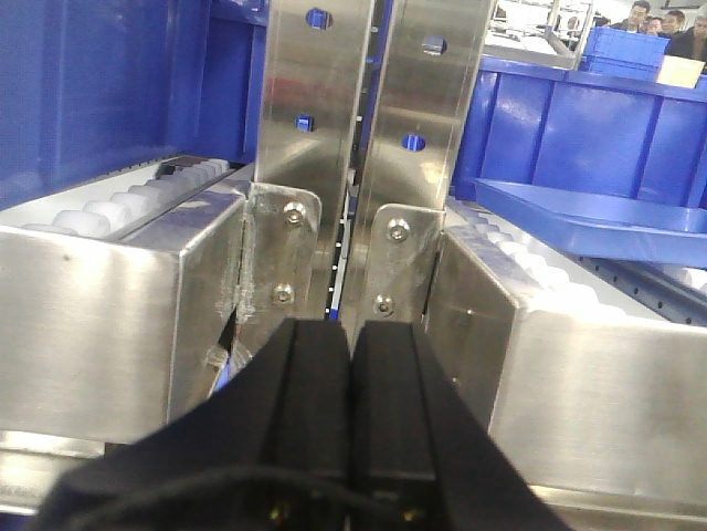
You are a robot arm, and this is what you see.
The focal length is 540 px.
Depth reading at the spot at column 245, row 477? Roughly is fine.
The spot at column 245, row 477 has a depth from the camera of 6 cm.
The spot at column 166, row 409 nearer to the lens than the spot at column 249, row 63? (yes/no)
Yes.
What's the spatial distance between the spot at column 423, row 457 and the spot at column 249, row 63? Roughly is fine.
The spot at column 423, row 457 and the spot at column 249, row 63 sit about 56 cm from each other.
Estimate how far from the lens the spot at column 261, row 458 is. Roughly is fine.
The scene depth at the spot at column 261, row 458 is 7 cm.
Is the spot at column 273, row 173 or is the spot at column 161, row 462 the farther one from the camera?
Ranking the spot at column 273, row 173 and the spot at column 161, row 462 by depth, the farther comes out as the spot at column 273, row 173.
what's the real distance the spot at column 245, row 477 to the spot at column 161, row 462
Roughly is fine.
The direct distance between the spot at column 245, row 477 and the spot at column 161, row 462 works out to 1 cm.
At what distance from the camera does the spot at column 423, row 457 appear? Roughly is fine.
Measured from the camera, the spot at column 423, row 457 is 7 cm away.
